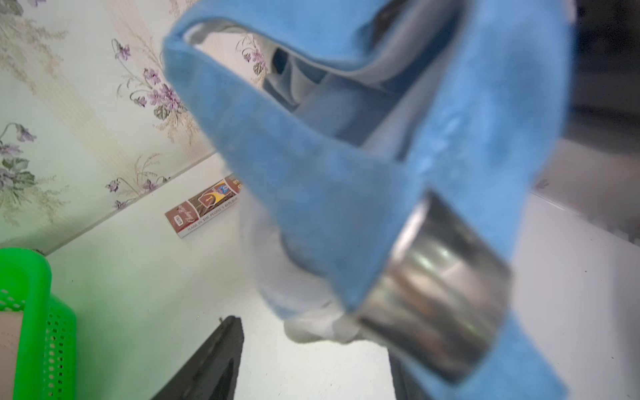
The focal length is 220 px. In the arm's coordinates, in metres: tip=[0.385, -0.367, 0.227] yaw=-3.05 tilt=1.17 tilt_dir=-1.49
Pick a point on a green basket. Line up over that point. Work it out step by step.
Green basket: at (50, 368)
Going straight down, the gripper lands at: (311, 371)
Error right in the image ≈ -0.262 m
Error up in the image ≈ -0.001 m
Image right, in the arm's axes = (cos(yaw), sin(yaw)) = (cos(-3.05), sin(-3.05)) = (-0.996, -0.091)
Image up, in the arm's axes = (-sin(yaw), cos(yaw)) = (0.091, -0.996)
Move = error right × image right + error up × image up = -0.262 × (-0.996, -0.091) + (-0.001) × (0.091, -0.996) = (0.261, 0.025) m
Goal = tip + move = (0.385, -0.367) + (0.261, 0.025) = (0.646, -0.342) m
Distance to move = √(0.261² + 0.025²) = 0.262 m
Lined up already (within 0.02 m)? 0.262 ≥ 0.02, so no
